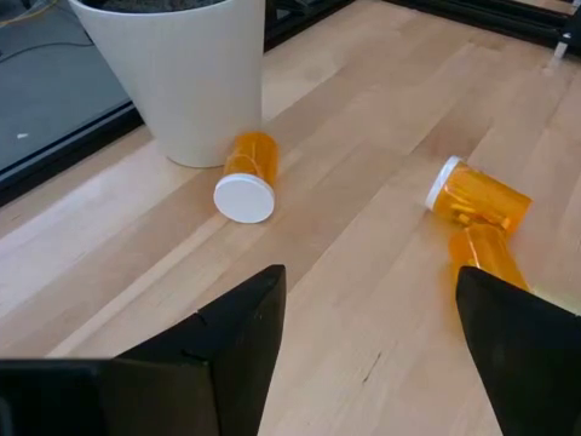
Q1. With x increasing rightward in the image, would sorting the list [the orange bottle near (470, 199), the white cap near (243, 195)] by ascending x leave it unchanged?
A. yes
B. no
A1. B

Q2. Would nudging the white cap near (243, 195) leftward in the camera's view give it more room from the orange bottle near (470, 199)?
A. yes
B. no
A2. A

